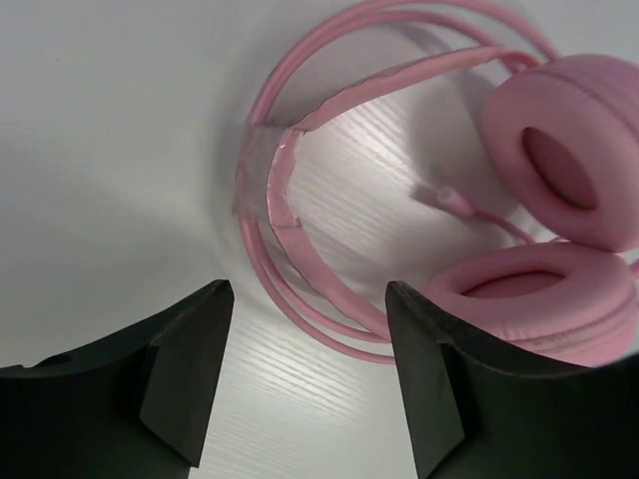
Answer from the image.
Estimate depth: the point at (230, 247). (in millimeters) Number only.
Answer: 215
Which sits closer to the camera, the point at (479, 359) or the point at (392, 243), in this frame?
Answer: point at (479, 359)
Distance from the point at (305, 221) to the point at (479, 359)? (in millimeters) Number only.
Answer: 158
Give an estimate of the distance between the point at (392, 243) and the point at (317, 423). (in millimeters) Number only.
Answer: 128
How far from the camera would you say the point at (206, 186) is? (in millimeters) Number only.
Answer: 204
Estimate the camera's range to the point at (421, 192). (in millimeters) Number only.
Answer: 234
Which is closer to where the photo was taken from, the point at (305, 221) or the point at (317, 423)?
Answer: point at (305, 221)
